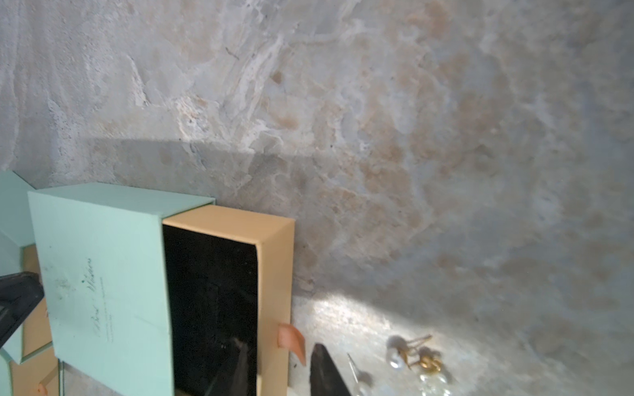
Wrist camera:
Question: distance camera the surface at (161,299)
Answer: 0.101 meters

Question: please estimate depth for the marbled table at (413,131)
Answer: 0.101 meters

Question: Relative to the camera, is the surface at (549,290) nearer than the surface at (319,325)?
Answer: yes

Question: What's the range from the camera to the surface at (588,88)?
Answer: 0.087 meters

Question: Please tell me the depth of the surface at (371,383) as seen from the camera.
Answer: 0.120 meters

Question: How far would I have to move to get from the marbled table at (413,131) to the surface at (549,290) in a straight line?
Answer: 0.064 meters

